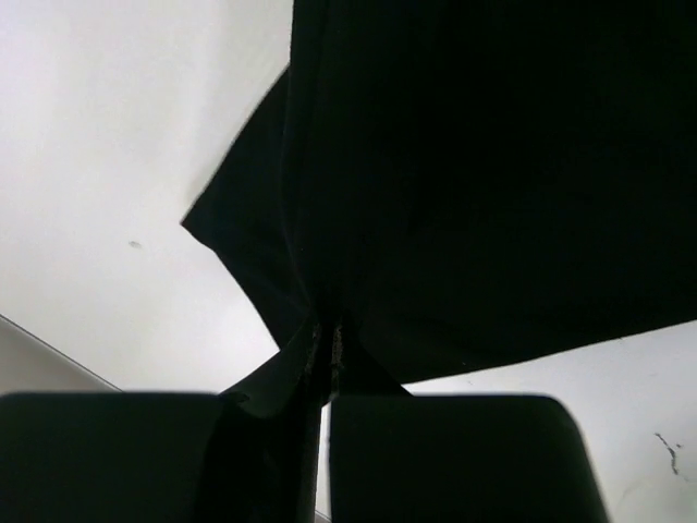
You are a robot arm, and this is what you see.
Between the point at (83, 274) and the point at (398, 31), the one that comes first in depth is the point at (398, 31).
As far as I can tell, the point at (127, 213) is 26.2 cm from the camera.
distance from the point at (202, 259) to the point at (127, 213) is roughly 5.3 cm
Of the point at (453, 254) and the point at (102, 317), the one farther from the camera is the point at (102, 317).
Seen from the camera, the point at (668, 89) lies at a depth of 16.4 cm.
Going straight from the point at (102, 317) to the point at (668, 89) covers 36.3 cm.
